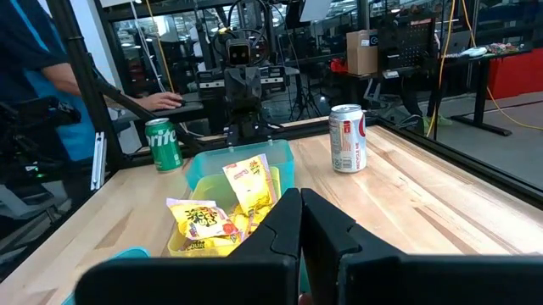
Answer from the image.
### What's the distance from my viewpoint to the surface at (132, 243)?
About 41.5 cm

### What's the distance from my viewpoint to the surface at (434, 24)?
About 231.9 cm

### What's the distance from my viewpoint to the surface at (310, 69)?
About 370.0 cm

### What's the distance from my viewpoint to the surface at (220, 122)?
About 119.6 cm

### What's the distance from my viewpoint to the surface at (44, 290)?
About 34.7 cm

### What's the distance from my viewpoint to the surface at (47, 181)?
About 73.2 cm

